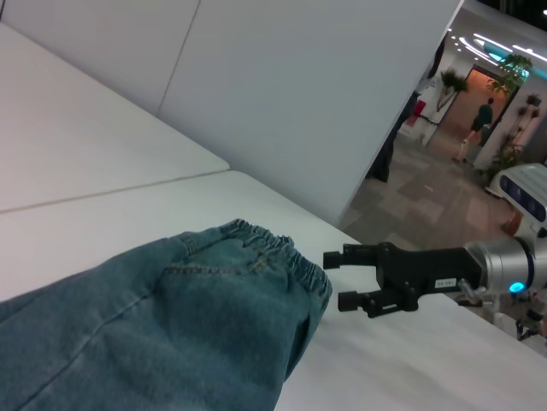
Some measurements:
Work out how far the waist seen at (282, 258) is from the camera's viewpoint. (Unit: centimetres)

It's about 54.1 centimetres away.

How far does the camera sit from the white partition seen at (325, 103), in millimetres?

Somewhere near 828 millimetres.

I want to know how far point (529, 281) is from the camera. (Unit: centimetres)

Around 48.6 centimetres.

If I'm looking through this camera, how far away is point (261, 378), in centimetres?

40.4 centimetres from the camera.

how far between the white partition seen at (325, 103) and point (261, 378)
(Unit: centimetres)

Just about 52.6 centimetres.

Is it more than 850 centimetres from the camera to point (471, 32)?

no

